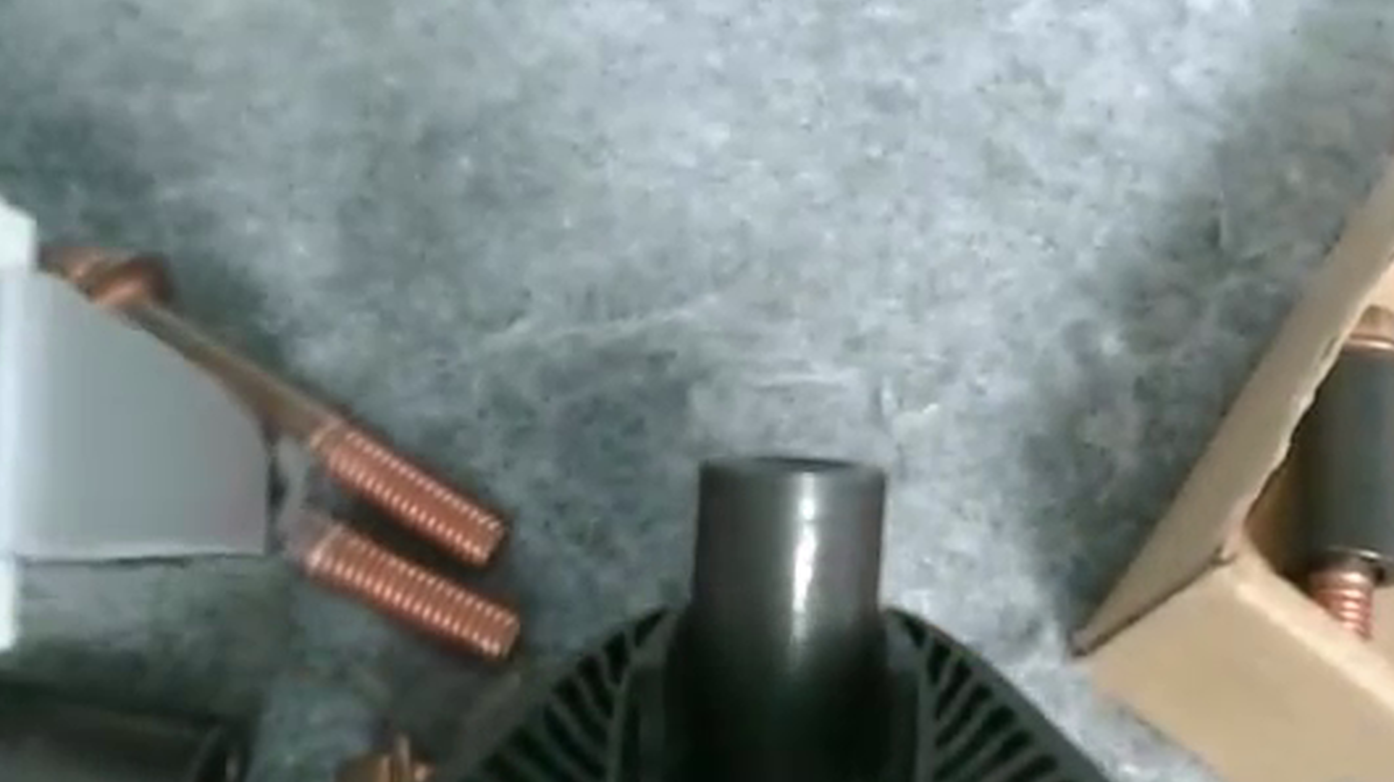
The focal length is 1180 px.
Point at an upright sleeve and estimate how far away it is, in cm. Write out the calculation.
Position in the image: (786, 549)
Edge pixels: (675, 644), (884, 656)
Size in pixels = √((884 - 675)² + (656 - 644)²) = 209 px
True size ≈ 2.2 cm
Depth = focal length × true size / size in pixels = 1180 × 2.2 / 209 = 12.4 cm
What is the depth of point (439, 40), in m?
0.200
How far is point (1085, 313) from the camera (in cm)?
19.8
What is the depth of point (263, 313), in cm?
17.6
